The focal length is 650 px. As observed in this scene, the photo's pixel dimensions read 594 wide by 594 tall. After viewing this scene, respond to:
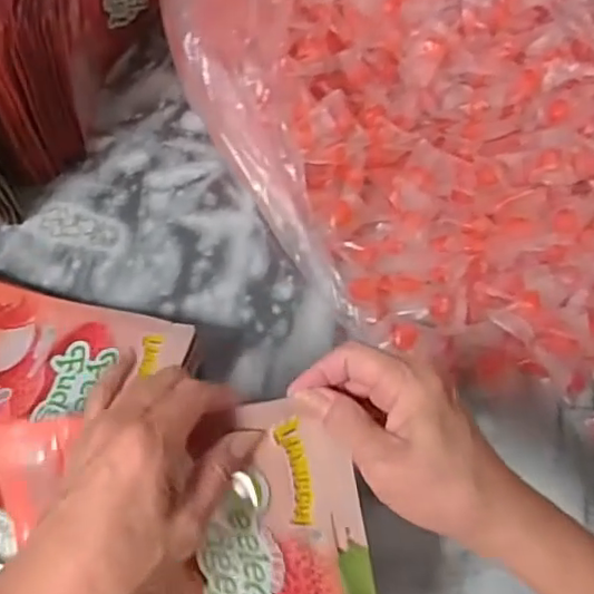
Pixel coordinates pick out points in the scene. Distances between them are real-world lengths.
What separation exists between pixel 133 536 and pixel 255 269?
12.02 inches

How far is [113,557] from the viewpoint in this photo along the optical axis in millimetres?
275

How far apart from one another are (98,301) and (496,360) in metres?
0.32

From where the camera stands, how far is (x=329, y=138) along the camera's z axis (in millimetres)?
551

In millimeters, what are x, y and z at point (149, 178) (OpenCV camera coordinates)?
(-137, -109, 596)

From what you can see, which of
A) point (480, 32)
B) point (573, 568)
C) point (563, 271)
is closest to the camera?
point (573, 568)

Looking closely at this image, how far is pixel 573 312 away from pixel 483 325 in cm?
6.3

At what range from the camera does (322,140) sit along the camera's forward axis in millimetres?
550

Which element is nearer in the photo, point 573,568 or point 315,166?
point 573,568

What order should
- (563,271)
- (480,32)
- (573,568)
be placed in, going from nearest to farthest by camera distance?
(573,568)
(563,271)
(480,32)

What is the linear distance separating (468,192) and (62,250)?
34.6 cm

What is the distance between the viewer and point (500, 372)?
50.7 centimetres

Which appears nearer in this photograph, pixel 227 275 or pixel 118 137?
pixel 227 275

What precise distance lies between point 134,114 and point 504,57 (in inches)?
13.64

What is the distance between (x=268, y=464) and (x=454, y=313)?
0.22m

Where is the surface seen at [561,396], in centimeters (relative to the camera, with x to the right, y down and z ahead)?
(19.5, 7.3, 49.5)

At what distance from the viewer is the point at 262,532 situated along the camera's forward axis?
350 mm

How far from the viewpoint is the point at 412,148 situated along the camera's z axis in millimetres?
558

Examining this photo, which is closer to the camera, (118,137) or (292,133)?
(292,133)

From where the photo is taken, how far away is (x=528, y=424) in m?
0.51

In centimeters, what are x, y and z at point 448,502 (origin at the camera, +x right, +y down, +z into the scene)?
(7.0, 9.5, 30.9)

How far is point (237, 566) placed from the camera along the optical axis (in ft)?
1.19

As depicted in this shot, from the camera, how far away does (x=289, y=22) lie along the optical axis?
0.55m
